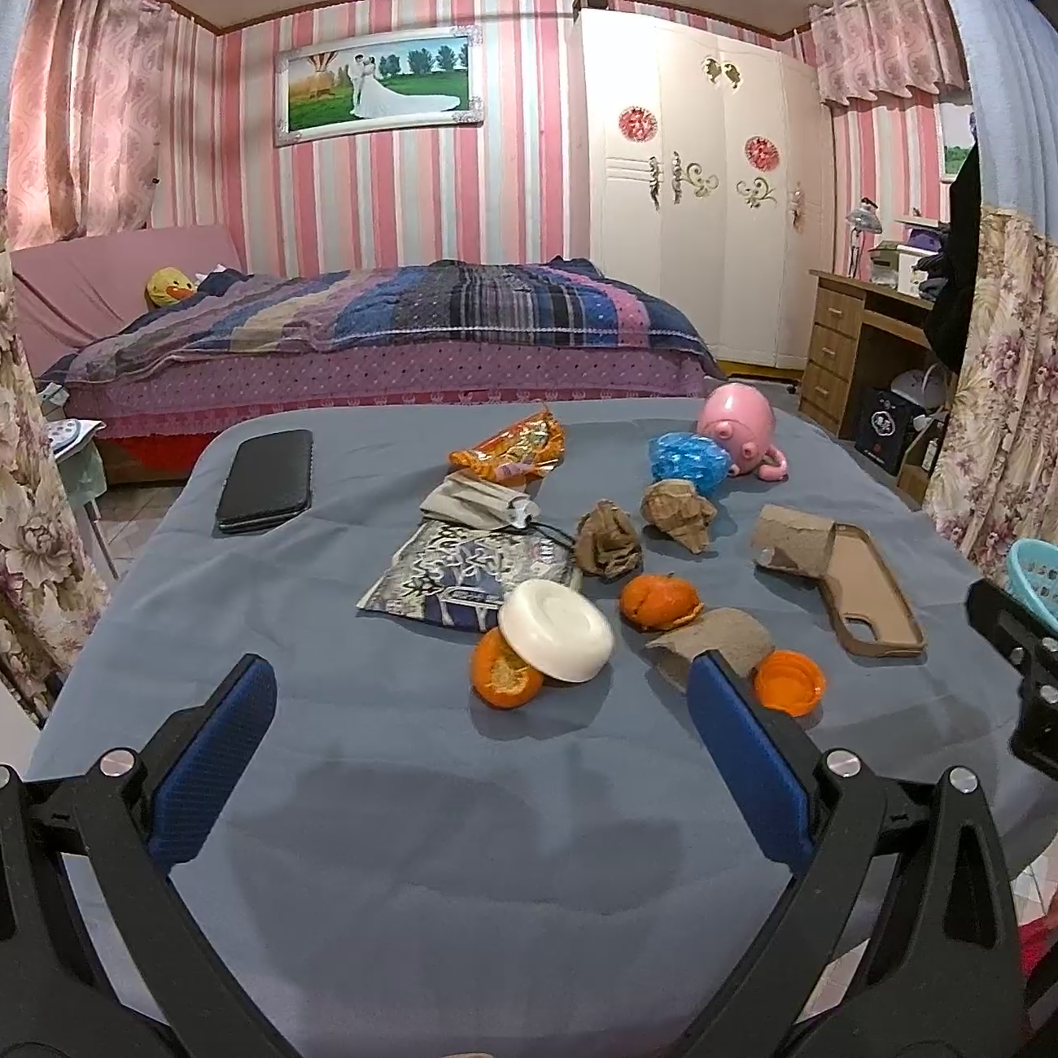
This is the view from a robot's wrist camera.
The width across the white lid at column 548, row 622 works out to 6 cm.
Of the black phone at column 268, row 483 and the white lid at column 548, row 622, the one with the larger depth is the black phone.
